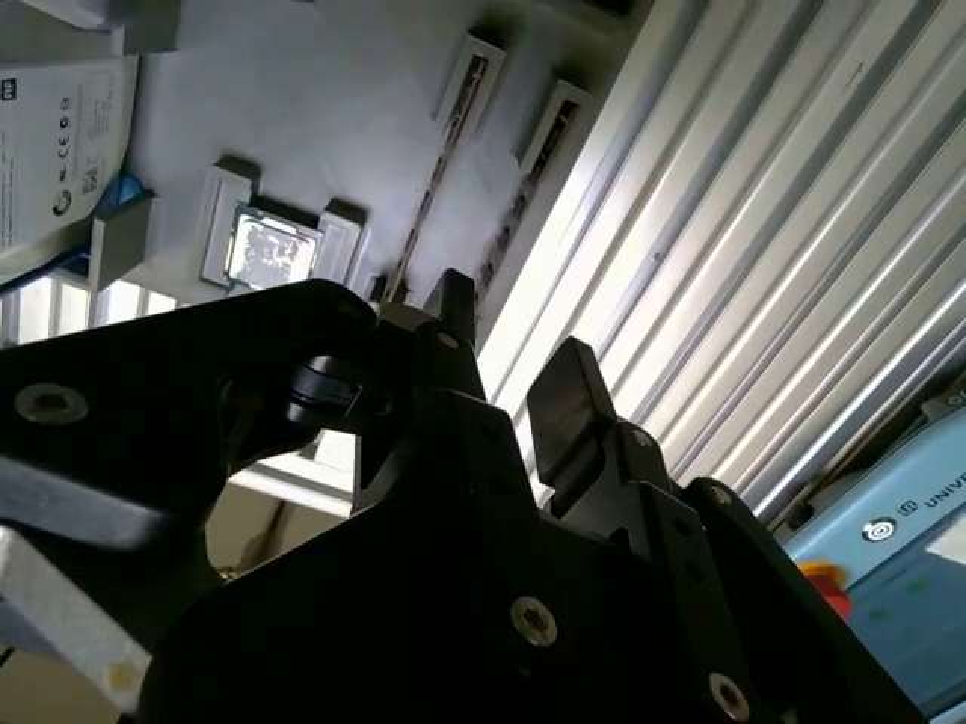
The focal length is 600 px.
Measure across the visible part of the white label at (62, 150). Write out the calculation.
True span ≈ 5.7 cm
Opposite edges: (62, 67), (62, 227)
Span in pixels = 227 - 67 = 160 px
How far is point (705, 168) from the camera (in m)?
0.254
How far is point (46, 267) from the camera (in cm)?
22.0
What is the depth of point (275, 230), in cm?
25.1
